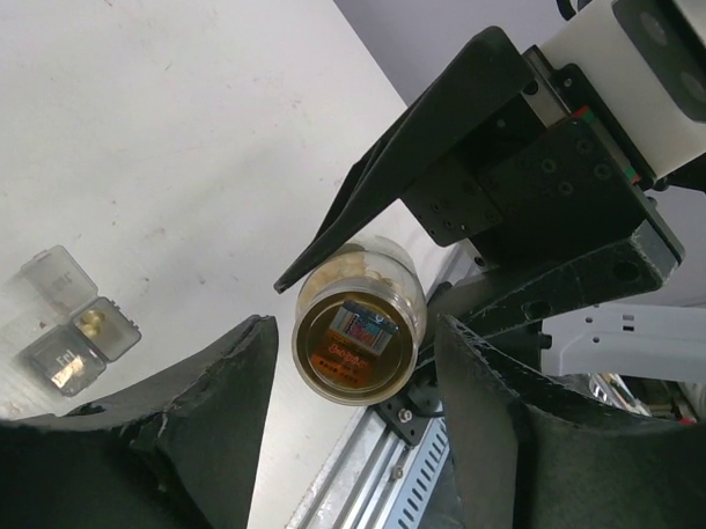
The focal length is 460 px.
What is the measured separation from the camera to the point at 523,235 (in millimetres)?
184

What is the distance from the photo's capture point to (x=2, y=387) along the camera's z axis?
267 millimetres

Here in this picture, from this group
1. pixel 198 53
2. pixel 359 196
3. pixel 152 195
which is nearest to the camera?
pixel 359 196

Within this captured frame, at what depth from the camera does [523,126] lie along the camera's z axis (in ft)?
0.54

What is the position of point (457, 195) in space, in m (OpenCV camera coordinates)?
(0.045, -0.030, 0.196)

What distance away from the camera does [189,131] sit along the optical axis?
1.298ft

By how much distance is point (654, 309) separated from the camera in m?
0.37

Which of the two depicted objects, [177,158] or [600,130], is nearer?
[600,130]

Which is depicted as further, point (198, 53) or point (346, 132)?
point (346, 132)

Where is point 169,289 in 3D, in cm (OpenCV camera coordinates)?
(-14.1, 2.0, 34.7)

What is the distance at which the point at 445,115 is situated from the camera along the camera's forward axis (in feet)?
0.49

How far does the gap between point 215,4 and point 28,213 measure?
0.29 m

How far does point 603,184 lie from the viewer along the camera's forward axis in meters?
0.15

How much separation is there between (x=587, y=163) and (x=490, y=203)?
4.4cm

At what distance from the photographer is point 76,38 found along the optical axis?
355 mm

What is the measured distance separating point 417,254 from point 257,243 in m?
0.21

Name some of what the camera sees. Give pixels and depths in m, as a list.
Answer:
- gray container (74, 337): 0.278 m

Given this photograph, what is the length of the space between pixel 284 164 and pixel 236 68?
10.6cm
